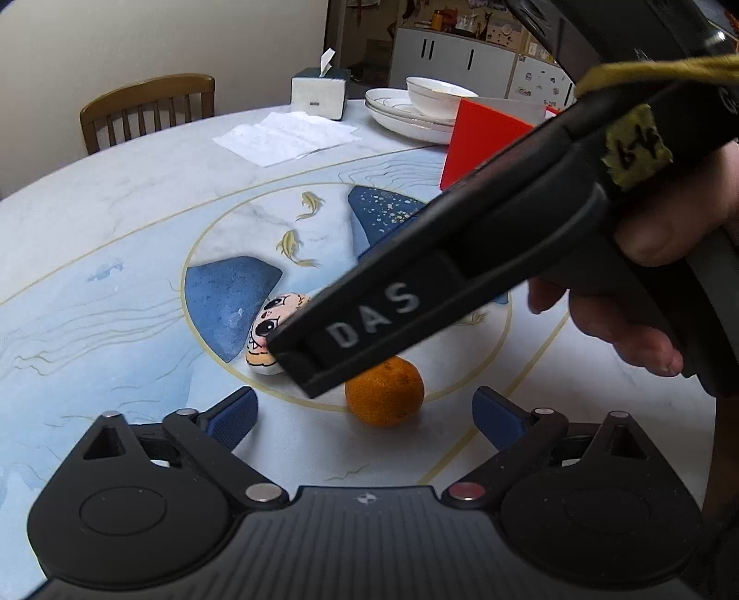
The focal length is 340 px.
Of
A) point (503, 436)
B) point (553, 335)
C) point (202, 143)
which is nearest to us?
point (503, 436)

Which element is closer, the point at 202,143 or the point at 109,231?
the point at 109,231

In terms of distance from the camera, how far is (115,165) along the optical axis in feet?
1.144

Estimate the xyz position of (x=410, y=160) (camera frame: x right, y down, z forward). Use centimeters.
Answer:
(5.8, -19.0, 41.6)

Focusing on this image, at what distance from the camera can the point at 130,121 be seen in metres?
0.800

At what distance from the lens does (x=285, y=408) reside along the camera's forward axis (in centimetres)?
16.8

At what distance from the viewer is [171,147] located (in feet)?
1.287

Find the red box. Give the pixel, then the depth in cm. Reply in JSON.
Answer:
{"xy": [484, 139], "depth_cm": 29.5}

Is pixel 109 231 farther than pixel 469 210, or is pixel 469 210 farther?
pixel 109 231

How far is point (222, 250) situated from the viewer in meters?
0.247

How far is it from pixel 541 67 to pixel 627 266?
2.157 meters

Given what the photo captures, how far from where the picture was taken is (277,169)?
0.353m

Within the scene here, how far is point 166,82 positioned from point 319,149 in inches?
32.55

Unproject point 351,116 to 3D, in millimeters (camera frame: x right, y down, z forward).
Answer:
(-26, -331, 535)

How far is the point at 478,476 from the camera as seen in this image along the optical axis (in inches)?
2.57

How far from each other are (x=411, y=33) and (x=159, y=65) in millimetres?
1962

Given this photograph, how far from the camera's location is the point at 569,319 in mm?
242

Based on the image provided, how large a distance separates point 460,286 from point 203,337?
0.559 feet
